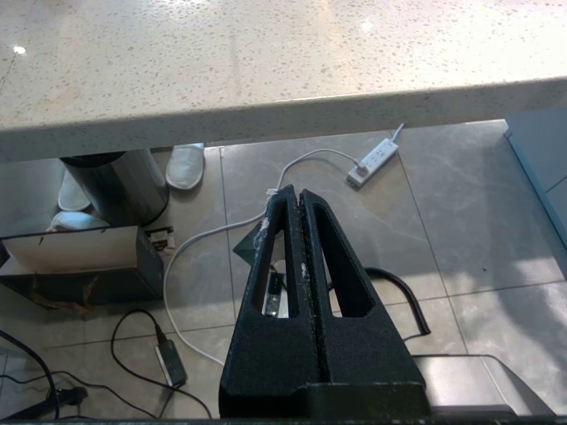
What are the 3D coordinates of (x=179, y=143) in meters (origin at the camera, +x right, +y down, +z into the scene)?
(-0.086, -0.057, 0.314)

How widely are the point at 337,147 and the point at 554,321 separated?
0.825 metres

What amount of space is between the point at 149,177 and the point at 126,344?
46.3cm

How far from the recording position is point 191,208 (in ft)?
4.026

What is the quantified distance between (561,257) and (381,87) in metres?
1.190

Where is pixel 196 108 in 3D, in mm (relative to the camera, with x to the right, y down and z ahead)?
(-65, -78, 288)

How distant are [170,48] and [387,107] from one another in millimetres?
186

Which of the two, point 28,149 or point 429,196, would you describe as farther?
point 429,196

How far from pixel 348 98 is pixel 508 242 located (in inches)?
44.73

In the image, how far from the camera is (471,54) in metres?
0.334

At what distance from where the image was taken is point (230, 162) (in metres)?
1.326

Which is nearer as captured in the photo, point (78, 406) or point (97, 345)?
point (78, 406)

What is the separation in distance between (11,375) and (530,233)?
1.559 meters

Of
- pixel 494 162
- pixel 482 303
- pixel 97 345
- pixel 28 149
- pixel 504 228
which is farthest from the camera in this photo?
pixel 494 162

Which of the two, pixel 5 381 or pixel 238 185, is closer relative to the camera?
pixel 5 381

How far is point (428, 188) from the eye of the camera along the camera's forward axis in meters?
1.305

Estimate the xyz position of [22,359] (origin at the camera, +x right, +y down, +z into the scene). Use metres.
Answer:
(-0.704, 0.395, 0.990)

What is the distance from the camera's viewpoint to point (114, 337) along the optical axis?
3.317ft

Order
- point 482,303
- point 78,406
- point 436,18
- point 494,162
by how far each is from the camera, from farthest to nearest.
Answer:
point 494,162 > point 482,303 > point 78,406 > point 436,18

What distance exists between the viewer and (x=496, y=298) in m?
1.137

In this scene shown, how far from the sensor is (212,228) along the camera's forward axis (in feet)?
3.923

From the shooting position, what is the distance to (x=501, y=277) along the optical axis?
1.170 m

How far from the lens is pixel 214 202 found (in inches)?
48.92
